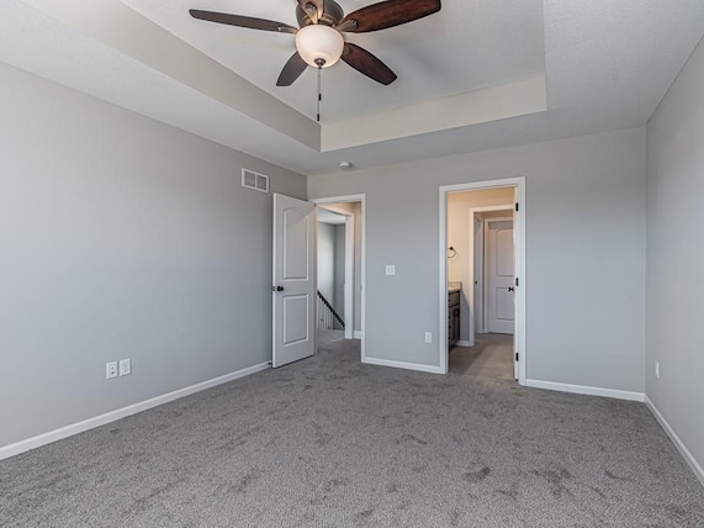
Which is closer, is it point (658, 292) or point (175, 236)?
point (658, 292)

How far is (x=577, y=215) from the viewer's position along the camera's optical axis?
3.48m

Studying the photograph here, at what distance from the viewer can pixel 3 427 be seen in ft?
7.70

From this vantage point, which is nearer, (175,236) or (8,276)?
(8,276)

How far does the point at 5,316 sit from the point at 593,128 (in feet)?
15.1

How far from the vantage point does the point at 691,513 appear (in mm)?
1713

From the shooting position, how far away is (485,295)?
692 cm

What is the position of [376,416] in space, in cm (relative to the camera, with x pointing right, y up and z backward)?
(20, -120, -296)

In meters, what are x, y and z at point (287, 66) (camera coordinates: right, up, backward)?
(-0.39, 1.22, -2.33)

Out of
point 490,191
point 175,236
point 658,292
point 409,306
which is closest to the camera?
point 658,292

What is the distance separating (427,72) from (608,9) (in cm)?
133

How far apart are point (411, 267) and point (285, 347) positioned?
176 cm

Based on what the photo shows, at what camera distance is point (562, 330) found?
3519 mm

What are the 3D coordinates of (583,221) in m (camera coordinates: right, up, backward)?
(2.17, 0.40, -3.45)

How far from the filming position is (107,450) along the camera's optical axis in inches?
95.4

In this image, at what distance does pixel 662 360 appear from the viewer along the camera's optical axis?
270 centimetres

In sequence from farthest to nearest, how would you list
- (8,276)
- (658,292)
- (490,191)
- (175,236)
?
(490,191) > (175,236) > (658,292) > (8,276)

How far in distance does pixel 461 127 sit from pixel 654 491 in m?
2.82

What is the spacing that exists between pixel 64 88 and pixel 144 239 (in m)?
1.15

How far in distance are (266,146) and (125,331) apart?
2124mm

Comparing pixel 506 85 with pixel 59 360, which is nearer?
pixel 59 360

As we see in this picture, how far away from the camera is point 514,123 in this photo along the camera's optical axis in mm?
3189

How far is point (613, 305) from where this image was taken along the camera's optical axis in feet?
10.9
